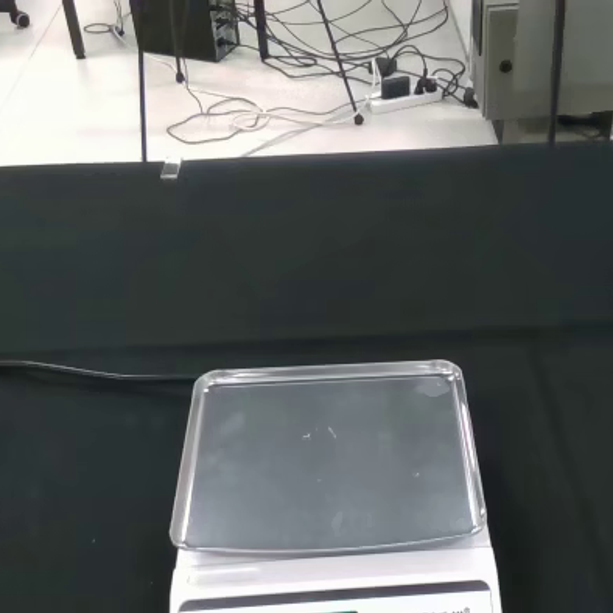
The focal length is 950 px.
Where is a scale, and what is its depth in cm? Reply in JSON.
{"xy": [335, 587], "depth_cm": 54.7}
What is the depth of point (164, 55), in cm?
322.1
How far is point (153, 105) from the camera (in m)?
2.985
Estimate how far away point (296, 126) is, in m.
2.866
